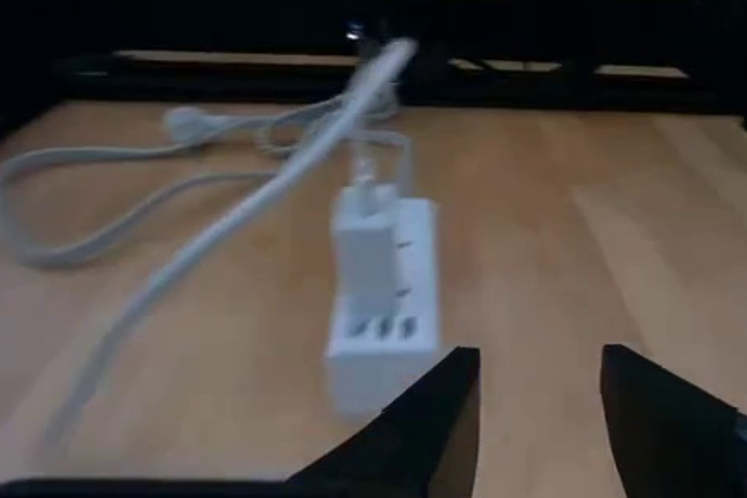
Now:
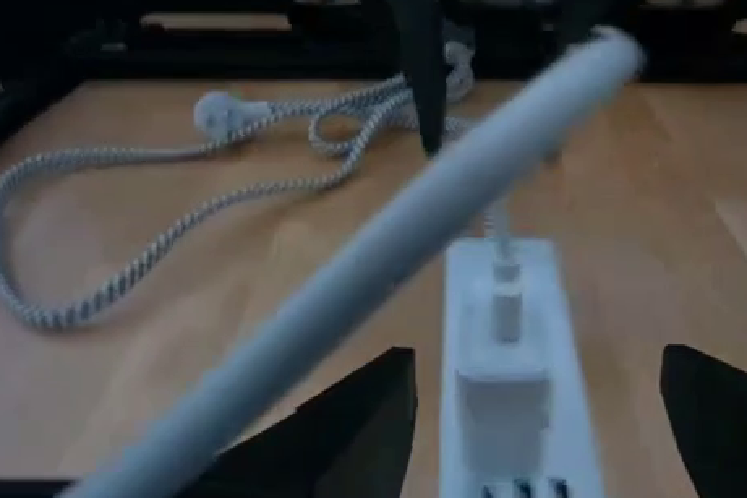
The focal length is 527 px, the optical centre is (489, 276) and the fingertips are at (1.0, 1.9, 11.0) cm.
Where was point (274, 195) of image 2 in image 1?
[229, 181]
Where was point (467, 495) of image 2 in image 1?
[349, 324]
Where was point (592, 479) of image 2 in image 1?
[429, 315]
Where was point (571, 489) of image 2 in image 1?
[415, 320]
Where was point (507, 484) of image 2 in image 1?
[376, 318]
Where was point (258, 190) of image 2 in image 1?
[216, 177]
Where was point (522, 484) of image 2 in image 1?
[385, 318]
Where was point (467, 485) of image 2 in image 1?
[349, 320]
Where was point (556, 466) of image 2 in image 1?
[409, 310]
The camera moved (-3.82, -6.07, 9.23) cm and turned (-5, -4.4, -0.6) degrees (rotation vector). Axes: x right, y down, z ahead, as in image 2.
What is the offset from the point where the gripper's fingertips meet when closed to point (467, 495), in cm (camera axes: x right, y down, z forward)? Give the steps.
Match in image 1: (349, 324)
Lens distortion: small
With the camera's turn undone = (349, 324) rotated by (5, 4.4, 0.6) degrees = (392, 276)
Disparity in y = 276 − 495 = -219 px
Pixels from centre = 276 − 276 = 0 px
Depth = (focal length × move down − pixels from centre × move ahead) / disparity = (527 × (-6.07) − 0 × 9.23) / (-219) = (-3198.89 − 0) / (-219) = -3198.89 / (-219) = 14.6 cm
Right of the camera = (x − centre x) × depth / focal length = (467 − 489) × 14.6 / 527 = -0.6 cm
Down from the camera = (y − centre y) × depth / focal length = (495 − 276) × 14.6 / 527 = 6.1 cm
Offset = (right, down, depth) − fingertips = (-0.6, 6.1, 14.6) − (1.0, 1.9, 11.0) = (-1.6, 4.2, 3.6) cm
Is that point where the fingertips would close? no
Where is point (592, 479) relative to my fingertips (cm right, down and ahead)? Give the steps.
Match in image 1: (429, 315)
Lens distortion: small
With the camera's turn undone = (429, 315) rotated by (5, 4.4, 0.6) degrees = (470, 268)
Disparity in y = 268 − 479 = -211 px
Pixels from centre = 268 − 276 = -8 px
Depth = (focal length × move down − pixels from centre × move ahead) / disparity = (527 × (-6.07) − (-8) × 9.23) / (-211) = (-3198.89 − (-73.84)) / (-211) = -3125.05 / (-211) = 14.8 cm
Right of the camera = (x − centre x) × depth / focal length = (592 − 489) × 14.8 / 527 = 2.9 cm
Down from the camera = (y − centre y) × depth / focal length = (479 − 276) × 14.8 / 527 = 5.7 cm
Offset = (right, down, depth) − fingertips = (2.9, 5.7, 14.8) − (1.0, 1.9, 11.0) = (1.9, 3.8, 3.8) cm
Is that point where the fingertips would close? no
